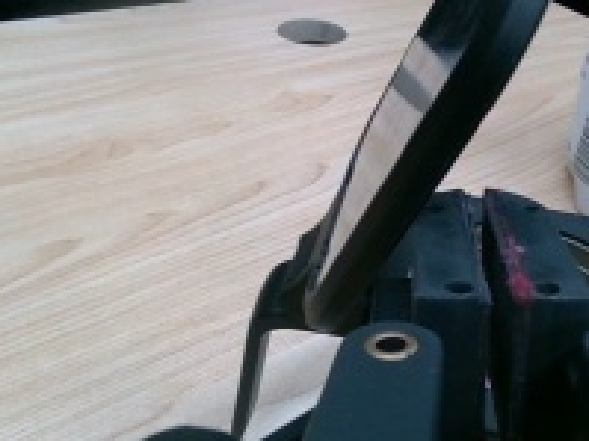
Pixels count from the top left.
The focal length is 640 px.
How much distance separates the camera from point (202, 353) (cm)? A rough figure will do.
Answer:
It's 23 centimeters away.
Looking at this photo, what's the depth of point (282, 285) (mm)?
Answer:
I'd estimate 152 millimeters.
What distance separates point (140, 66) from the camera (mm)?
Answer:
Estimated at 403 millimeters.
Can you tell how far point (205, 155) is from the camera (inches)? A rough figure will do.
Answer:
13 inches, roughly.
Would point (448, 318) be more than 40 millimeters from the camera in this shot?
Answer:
yep
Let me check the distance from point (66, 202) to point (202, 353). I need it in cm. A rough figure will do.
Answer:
11 centimeters
